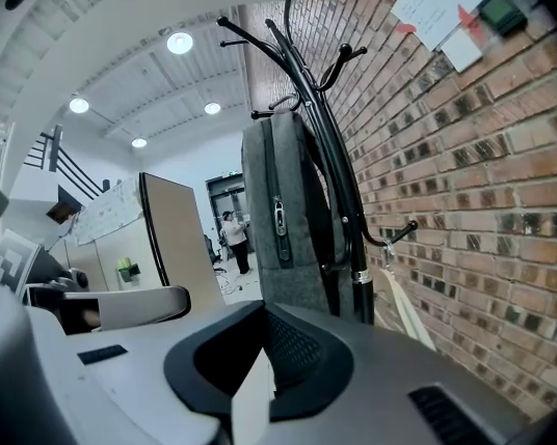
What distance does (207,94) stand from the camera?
346.4 cm

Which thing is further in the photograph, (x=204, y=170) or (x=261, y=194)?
(x=204, y=170)

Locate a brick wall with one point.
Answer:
(478,168)

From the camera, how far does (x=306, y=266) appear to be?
5.96 inches

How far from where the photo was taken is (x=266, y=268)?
163 millimetres

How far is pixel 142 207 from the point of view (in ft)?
3.308

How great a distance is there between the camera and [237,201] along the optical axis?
4955 mm

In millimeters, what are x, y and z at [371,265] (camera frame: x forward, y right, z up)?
(858, 563, -254)

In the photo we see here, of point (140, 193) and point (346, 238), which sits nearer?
point (346, 238)

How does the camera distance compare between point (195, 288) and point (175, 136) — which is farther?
point (175, 136)

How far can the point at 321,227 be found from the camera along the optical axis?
8.58 inches

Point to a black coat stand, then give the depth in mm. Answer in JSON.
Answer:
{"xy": [343, 186], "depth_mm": 274}

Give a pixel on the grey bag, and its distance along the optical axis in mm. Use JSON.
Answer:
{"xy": [290, 263], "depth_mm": 153}

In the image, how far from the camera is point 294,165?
17.2 centimetres

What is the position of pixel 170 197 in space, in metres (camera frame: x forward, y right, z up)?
(1.384, -1.092, 0.260)

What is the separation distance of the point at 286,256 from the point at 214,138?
5709 mm

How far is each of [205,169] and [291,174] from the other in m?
5.333

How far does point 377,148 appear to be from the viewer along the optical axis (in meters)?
0.584

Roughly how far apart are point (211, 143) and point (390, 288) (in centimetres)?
569.7

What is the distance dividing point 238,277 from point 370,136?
3262 mm
